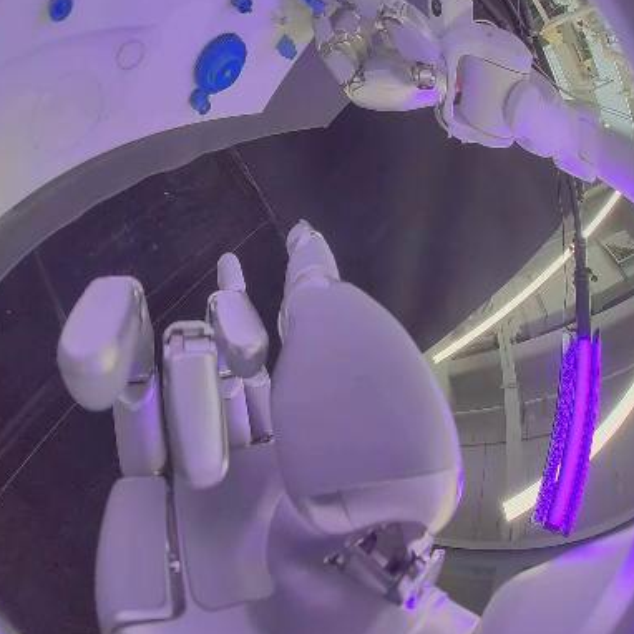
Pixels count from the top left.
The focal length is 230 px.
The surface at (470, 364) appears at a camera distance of 238.8 cm.
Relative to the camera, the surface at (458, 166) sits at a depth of 77.2 cm.
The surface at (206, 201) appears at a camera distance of 73.1 cm.
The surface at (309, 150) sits 78.8 cm from the camera.
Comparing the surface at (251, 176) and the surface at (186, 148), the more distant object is the surface at (251, 176).
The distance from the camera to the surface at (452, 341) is 217.9 cm.
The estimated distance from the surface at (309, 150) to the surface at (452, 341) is 215.4 cm.
